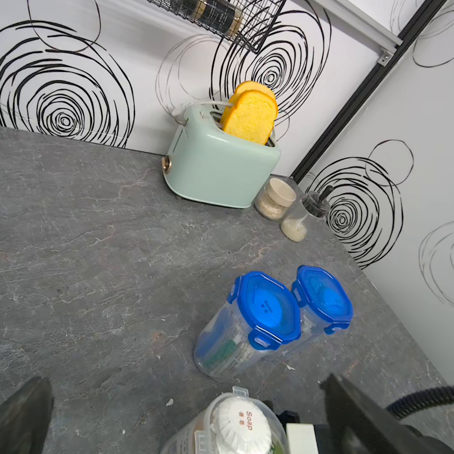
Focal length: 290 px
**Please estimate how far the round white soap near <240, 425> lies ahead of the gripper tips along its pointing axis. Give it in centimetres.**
Around 7.5 cm

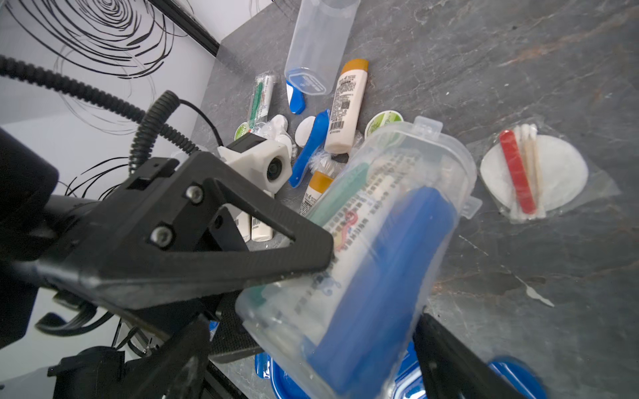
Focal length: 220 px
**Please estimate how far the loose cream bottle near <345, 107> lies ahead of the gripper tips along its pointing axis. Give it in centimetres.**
Around 23.0 cm

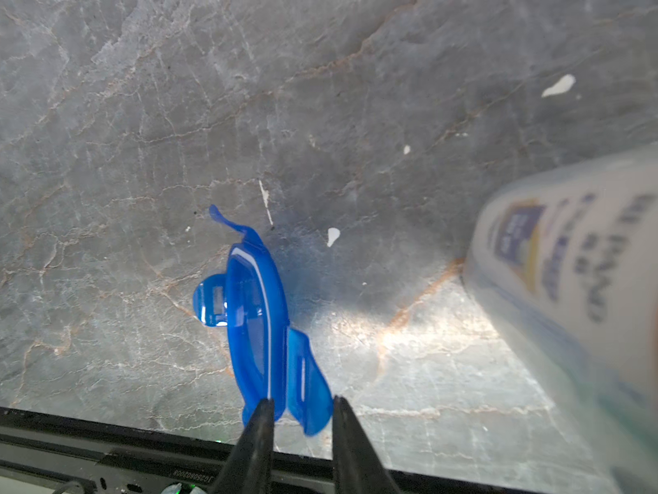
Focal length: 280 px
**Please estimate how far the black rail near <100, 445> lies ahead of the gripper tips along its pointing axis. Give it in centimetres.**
Around 7.8 cm

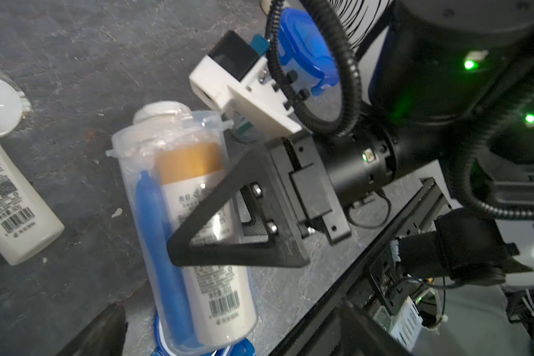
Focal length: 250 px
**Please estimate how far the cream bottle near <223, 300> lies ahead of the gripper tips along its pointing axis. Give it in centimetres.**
Around 4.1 cm

